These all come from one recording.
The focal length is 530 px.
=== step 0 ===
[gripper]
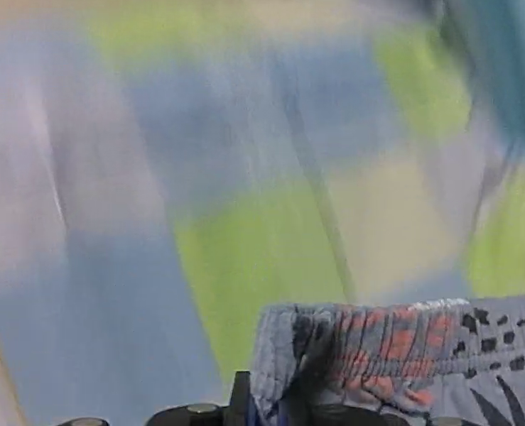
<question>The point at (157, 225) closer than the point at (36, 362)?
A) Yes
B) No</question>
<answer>B)</answer>
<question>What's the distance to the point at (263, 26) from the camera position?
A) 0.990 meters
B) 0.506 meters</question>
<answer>B)</answer>
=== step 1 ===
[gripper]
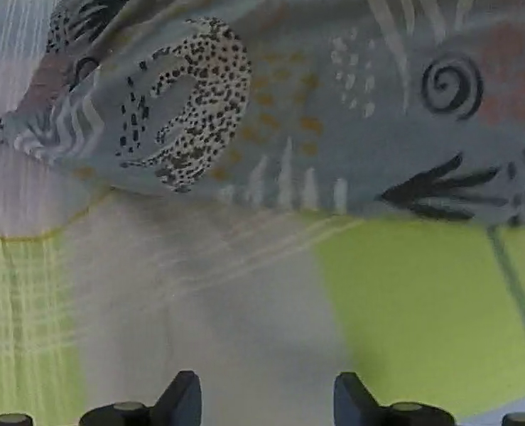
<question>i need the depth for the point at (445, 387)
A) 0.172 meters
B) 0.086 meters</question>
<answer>A)</answer>
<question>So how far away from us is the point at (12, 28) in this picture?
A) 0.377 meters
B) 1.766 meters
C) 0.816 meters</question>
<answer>A)</answer>
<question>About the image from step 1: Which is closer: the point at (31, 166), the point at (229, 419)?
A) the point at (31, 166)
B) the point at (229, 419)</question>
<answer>B)</answer>
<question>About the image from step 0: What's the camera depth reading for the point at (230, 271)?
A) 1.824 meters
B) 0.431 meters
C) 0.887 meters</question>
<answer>B)</answer>
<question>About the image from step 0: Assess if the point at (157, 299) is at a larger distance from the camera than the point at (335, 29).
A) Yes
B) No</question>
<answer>B)</answer>
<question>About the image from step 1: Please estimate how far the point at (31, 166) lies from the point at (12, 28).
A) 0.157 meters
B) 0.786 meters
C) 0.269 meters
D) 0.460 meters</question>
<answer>A)</answer>
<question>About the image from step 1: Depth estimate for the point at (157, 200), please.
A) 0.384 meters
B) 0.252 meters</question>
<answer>B)</answer>
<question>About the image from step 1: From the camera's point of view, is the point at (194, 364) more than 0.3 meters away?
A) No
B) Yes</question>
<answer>A)</answer>
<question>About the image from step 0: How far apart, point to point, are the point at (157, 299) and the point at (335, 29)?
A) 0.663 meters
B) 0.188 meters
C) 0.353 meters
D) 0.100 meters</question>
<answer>C)</answer>
